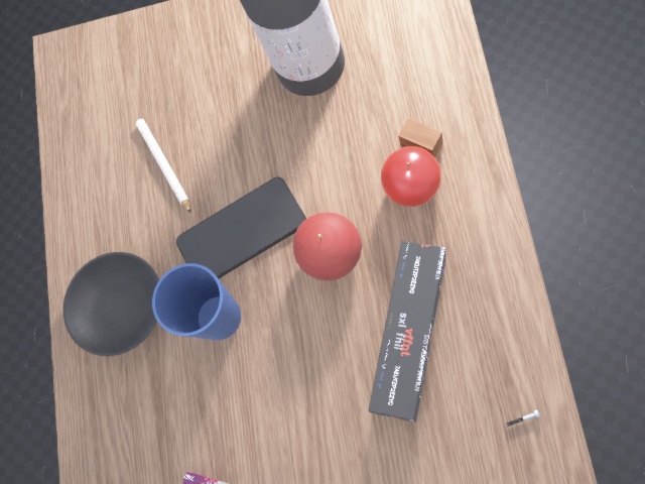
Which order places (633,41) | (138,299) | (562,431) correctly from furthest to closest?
(633,41)
(138,299)
(562,431)

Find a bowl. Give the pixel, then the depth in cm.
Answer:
(111, 304), 92.9 cm

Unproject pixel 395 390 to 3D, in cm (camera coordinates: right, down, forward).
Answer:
(7.6, 15.5, 80.6)

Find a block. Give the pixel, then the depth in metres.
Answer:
[420, 136], 0.883 metres

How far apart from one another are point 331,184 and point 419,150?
12.2 cm

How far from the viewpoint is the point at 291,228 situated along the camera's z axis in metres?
0.909

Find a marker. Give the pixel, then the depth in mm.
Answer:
[163, 163], 960 mm

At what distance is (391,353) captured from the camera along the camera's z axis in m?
0.817

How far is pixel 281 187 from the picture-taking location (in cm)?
92.6

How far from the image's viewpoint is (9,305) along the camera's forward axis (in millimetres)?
1950

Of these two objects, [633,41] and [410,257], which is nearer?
[410,257]

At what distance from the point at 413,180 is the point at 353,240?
0.304 feet

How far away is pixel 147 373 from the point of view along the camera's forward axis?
901 millimetres

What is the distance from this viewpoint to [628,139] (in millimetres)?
1777

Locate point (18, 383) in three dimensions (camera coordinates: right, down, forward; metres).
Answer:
(-0.742, 0.346, 1.888)

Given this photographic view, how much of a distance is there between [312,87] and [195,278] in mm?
278

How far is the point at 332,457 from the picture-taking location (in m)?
0.837

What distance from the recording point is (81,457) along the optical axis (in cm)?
88.8

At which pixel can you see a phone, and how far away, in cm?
(243, 229), 92.0 cm

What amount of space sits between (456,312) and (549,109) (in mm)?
1121

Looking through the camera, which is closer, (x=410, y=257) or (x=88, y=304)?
(x=410, y=257)
